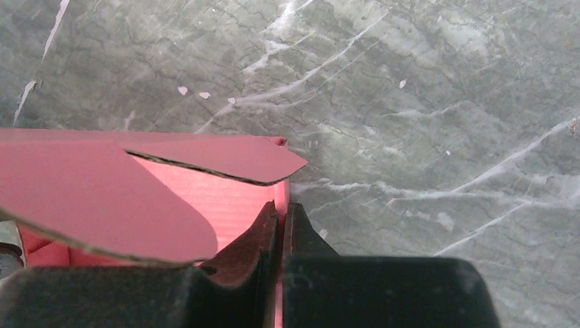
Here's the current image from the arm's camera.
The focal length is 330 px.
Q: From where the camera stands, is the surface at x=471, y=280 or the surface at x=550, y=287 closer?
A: the surface at x=471, y=280
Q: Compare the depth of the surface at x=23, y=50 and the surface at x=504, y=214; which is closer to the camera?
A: the surface at x=504, y=214
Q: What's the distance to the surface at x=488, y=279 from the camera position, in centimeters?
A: roughly 14.2 cm
